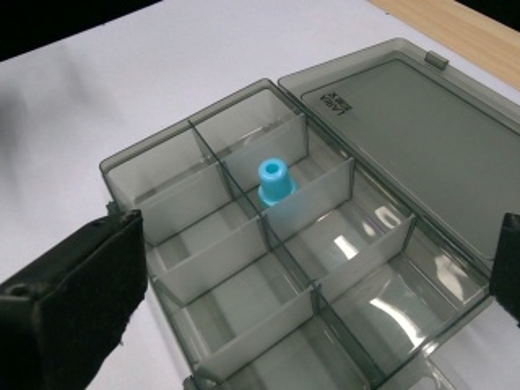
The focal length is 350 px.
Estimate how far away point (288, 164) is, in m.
0.254
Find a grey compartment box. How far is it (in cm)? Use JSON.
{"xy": [317, 288], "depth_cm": 16.6}
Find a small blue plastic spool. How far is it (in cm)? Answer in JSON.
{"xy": [278, 186], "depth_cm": 21.0}
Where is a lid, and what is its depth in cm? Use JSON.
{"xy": [480, 163], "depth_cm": 23.6}
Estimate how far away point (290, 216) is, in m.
0.208
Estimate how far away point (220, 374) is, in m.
0.170
